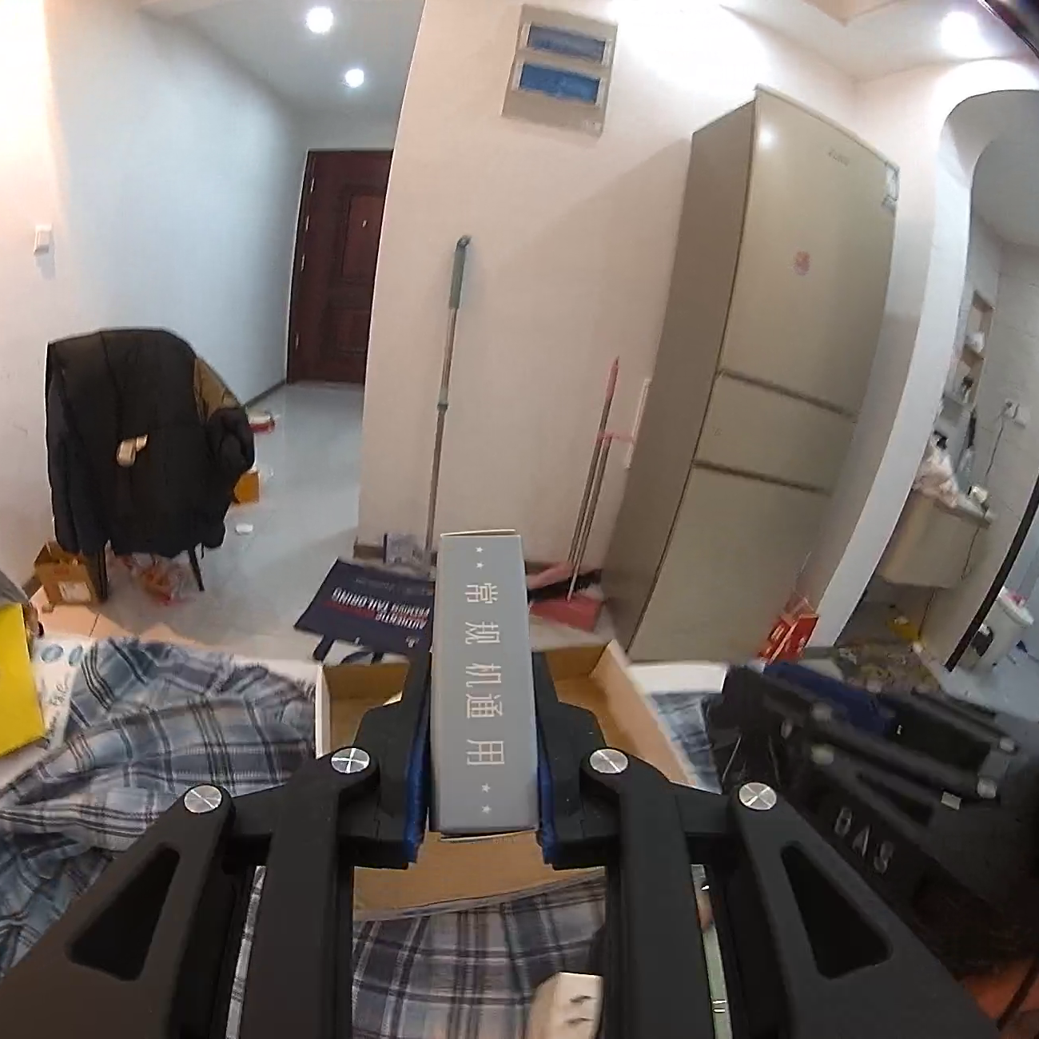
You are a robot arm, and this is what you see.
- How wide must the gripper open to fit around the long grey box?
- 19 millimeters
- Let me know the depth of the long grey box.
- 91 millimeters
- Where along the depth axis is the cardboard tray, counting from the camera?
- 353 millimeters
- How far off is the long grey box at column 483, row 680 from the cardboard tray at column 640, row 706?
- 308 millimeters
